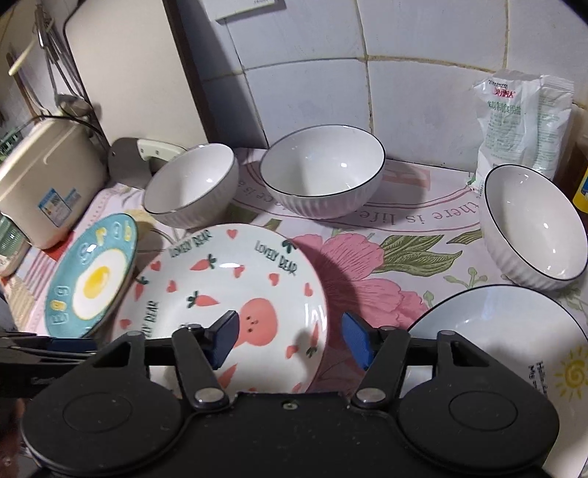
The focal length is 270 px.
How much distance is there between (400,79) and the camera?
0.226m

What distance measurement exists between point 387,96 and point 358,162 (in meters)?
0.089

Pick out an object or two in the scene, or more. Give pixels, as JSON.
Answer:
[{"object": "white food bag", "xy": [526, 121]}, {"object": "sun drawing", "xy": [574, 371]}]

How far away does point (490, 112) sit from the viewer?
0.173m

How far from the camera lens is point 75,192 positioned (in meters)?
0.398

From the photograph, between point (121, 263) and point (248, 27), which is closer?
point (248, 27)

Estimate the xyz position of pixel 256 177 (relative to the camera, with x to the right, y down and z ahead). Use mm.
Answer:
(-43, -98, 340)

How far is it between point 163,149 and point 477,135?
1.321 feet

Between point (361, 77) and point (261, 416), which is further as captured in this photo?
point (361, 77)

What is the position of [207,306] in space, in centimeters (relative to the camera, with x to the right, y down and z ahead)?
(-7.4, 4.7, 23.7)

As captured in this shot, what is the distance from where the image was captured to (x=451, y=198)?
0.821 feet

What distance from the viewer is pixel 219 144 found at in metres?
0.301

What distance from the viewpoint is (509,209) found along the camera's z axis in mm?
193

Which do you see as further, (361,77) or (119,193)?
(119,193)

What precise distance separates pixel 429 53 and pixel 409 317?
24.9cm

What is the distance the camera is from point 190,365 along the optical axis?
70mm

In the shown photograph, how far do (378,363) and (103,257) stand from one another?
1.278 feet

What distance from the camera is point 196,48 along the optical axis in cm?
26.2
